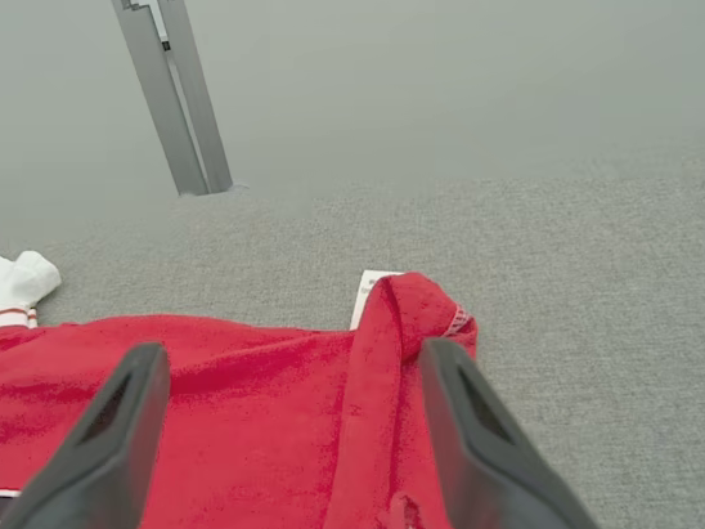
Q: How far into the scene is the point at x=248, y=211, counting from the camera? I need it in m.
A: 0.441 metres
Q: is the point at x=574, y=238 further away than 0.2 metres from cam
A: yes
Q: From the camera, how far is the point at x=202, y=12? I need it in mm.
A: 713 millimetres
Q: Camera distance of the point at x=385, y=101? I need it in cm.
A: 76.5 centimetres
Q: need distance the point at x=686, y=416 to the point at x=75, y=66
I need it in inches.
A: 28.9 inches
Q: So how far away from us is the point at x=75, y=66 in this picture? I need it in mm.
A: 741 millimetres
